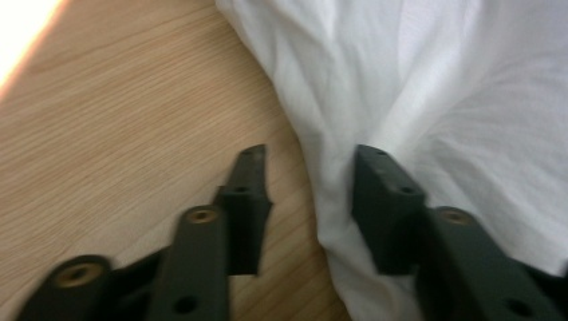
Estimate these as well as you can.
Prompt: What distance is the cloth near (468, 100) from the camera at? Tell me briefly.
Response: 12.0 centimeters from the camera.

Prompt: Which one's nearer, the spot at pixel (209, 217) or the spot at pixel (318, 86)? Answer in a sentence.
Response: It looks like the spot at pixel (209, 217) is nearer.

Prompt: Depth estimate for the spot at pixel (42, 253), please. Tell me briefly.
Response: Depth: 10.6 centimeters.

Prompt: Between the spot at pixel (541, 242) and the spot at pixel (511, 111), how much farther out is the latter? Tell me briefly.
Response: By about 2.3 centimeters.

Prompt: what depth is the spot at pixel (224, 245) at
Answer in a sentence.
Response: It's 6.2 centimeters away.

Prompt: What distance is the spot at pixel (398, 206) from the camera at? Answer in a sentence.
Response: It's about 7.2 centimeters away.

